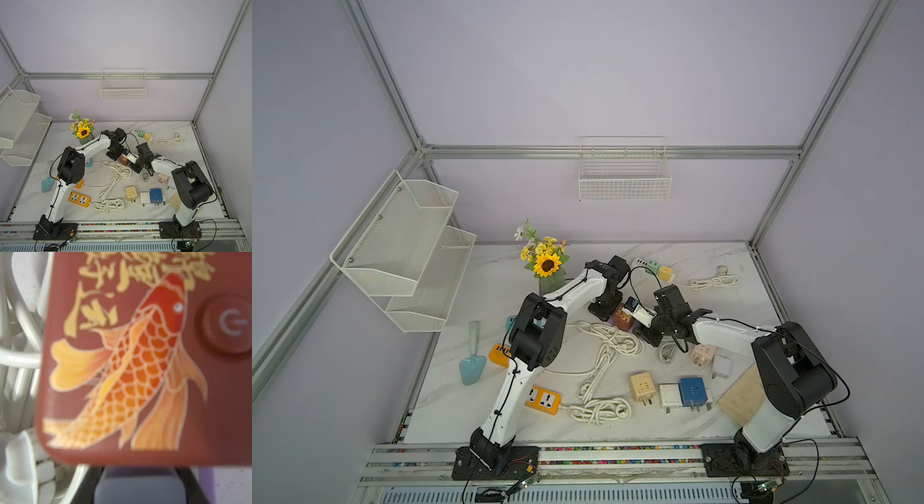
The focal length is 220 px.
estimated depth of the spot at pixel [92, 307] (cm)	6
lens-to-spot at pixel [117, 502] distance (cm)	7
the spot at pixel [83, 306] depth from viewpoint (cm)	6
lens-to-spot at pixel [190, 489] distance (cm)	8
sensor-to-spot at pixel [102, 501] distance (cm)	7
the spot at pixel [136, 266] observed depth (cm)	6
the spot at pixel [151, 295] z distance from camera (cm)	6
